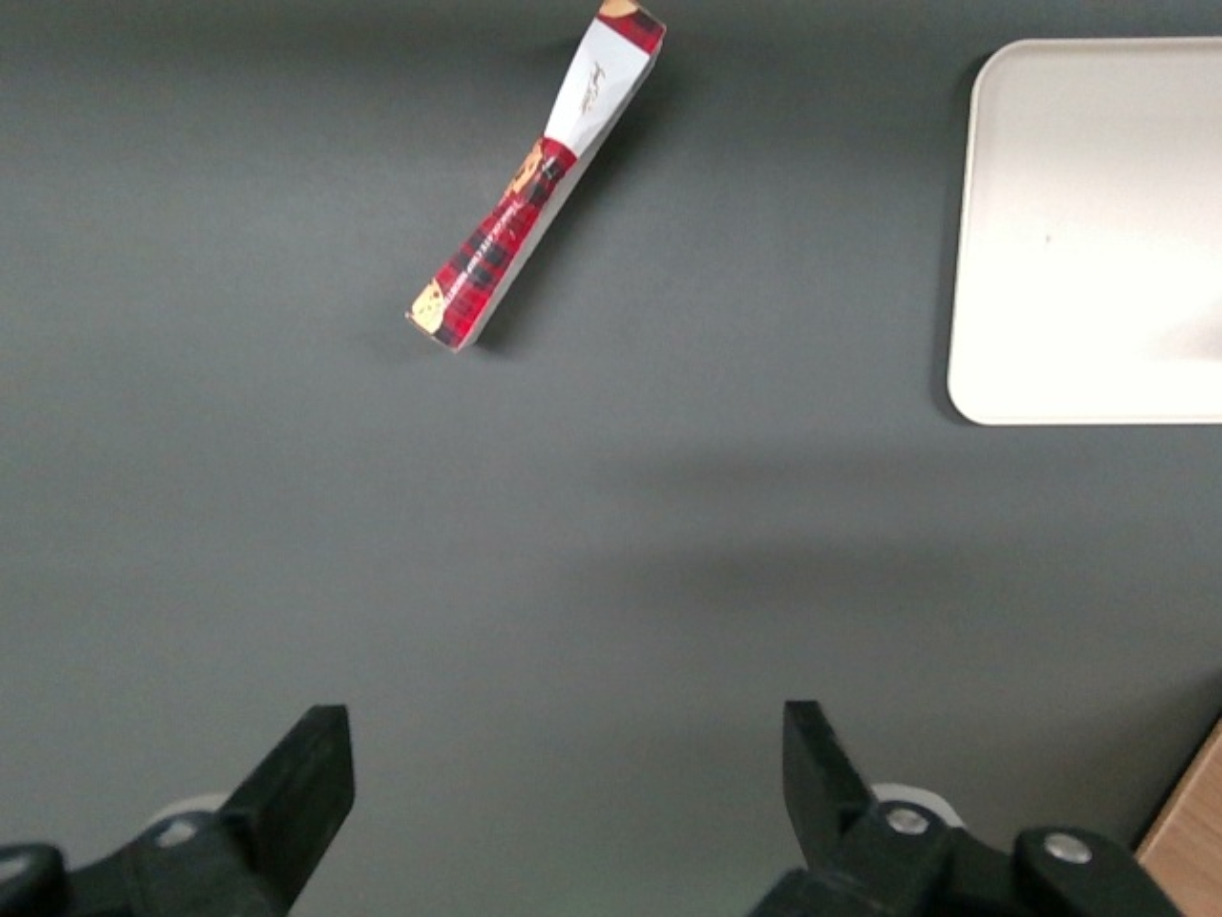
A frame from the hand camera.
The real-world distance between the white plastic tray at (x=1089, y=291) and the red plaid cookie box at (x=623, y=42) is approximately 38.3 centimetres.
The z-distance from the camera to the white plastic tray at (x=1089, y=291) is 54.6 centimetres.
